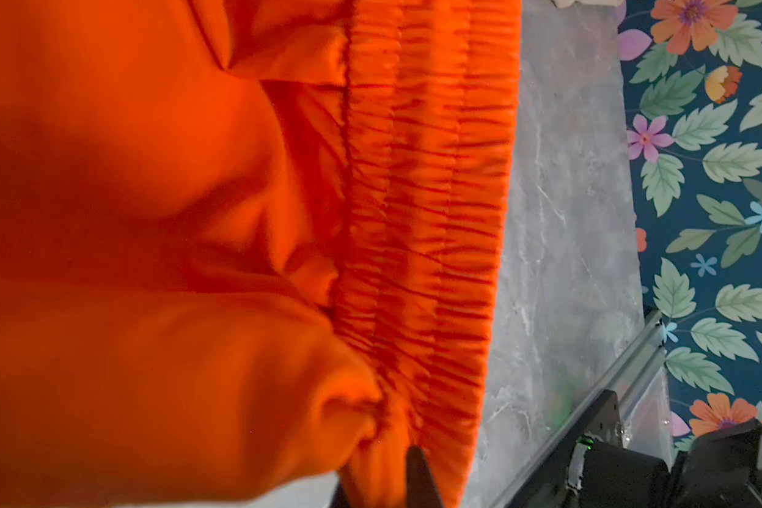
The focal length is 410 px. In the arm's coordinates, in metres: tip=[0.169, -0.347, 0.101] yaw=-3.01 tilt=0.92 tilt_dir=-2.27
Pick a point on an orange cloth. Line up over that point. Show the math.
Orange cloth: at (169, 109)
Going straight down, the gripper lands at: (219, 395)
Error right in the picture ≈ -0.031 m
Error up in the picture ≈ 0.090 m
Picture right, in the arm's axes = (cos(yaw), sin(yaw)) = (cos(-3.01), sin(-3.01)) = (-0.991, -0.131)
Picture up, in the arm's axes = (-sin(yaw), cos(yaw)) = (0.131, -0.991)
Move = error right × picture right + error up × picture up = -0.031 × (-0.991, -0.131) + 0.090 × (0.131, -0.991) = (0.043, -0.085) m
New position = tip + move = (0.169, -0.347) + (0.043, -0.085) = (0.212, -0.432) m
Distance to move = √(0.043² + (-0.085)²) = 0.095 m
Lined up before the move (within 0.02 m)? 0.095 ≥ 0.02, so no
